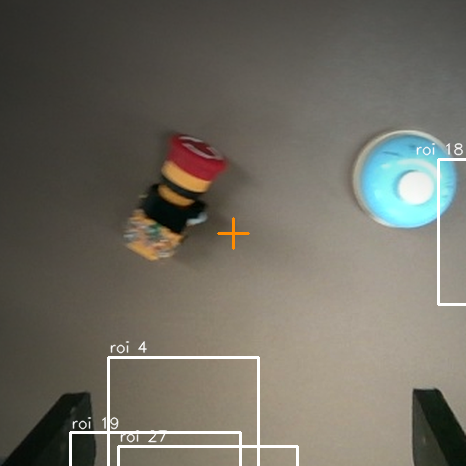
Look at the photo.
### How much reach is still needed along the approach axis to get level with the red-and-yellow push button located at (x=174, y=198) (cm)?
17.7 cm

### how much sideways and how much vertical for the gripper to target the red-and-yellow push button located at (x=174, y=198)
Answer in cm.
5.7 cm to the left; 4.2 cm up

